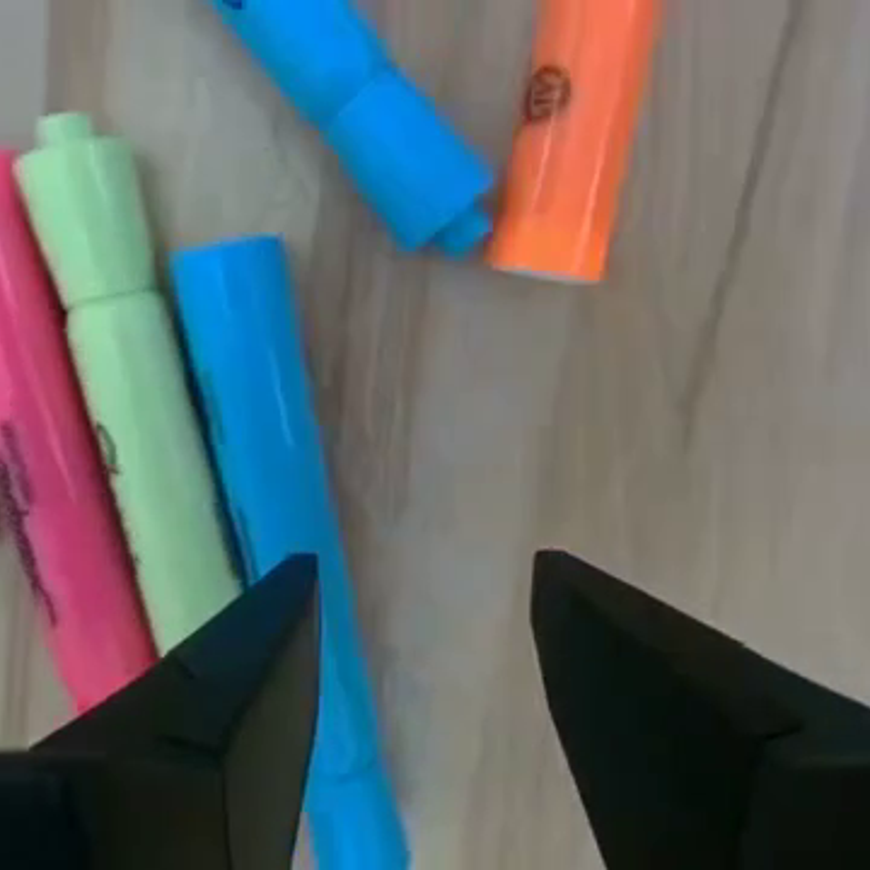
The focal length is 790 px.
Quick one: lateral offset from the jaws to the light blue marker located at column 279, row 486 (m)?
It comes to 0.021 m to the left.
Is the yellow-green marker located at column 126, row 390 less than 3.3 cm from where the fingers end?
no
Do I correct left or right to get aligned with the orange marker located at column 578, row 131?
I'm going with right.
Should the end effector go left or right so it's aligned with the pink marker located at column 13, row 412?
Looks like left.
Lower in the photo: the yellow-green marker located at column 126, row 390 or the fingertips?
The fingertips are lower in the photo.
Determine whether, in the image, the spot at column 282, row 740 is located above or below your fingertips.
The spot at column 282, row 740 appears below the fingertips in the image.
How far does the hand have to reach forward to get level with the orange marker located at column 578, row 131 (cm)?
3.0 cm or so.
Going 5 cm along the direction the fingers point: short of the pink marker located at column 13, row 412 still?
no
